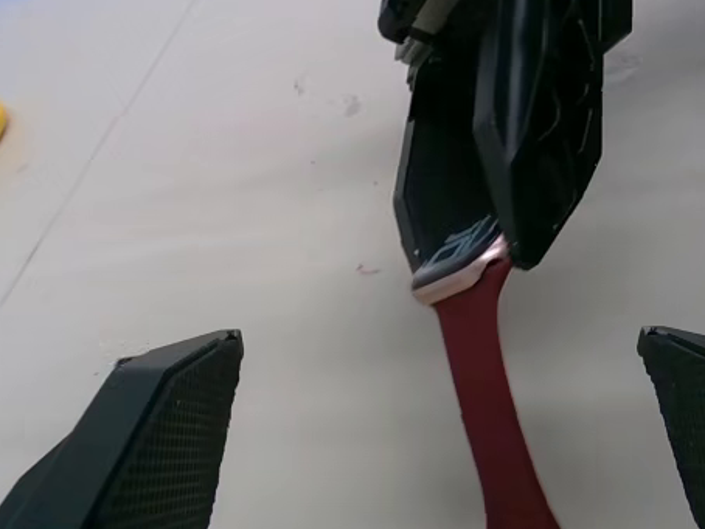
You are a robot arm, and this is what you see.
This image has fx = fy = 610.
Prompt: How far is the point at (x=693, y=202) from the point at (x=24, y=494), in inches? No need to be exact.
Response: 10 in

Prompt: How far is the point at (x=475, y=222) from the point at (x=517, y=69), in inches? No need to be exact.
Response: 2 in

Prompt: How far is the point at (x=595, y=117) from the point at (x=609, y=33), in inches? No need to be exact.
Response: 1 in

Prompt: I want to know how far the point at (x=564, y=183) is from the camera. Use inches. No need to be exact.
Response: 5 in

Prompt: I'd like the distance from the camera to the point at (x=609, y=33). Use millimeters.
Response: 137 mm

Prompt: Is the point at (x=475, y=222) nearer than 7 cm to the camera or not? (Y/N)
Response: N

